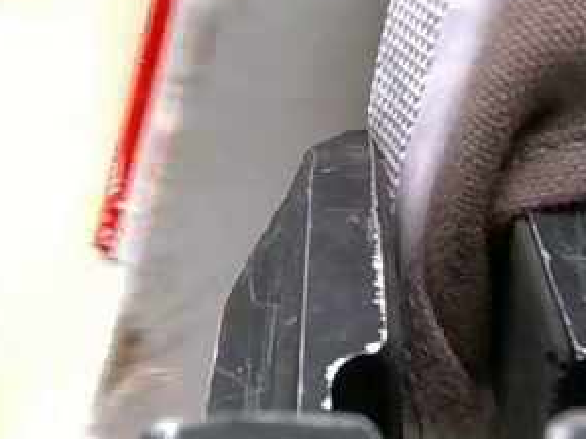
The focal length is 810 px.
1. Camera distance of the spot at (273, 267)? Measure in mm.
70 millimetres
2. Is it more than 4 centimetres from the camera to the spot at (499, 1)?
yes
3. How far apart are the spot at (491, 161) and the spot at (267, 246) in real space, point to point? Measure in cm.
2.1 centimetres
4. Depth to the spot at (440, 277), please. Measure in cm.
7.4 centimetres
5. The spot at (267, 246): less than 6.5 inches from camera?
yes
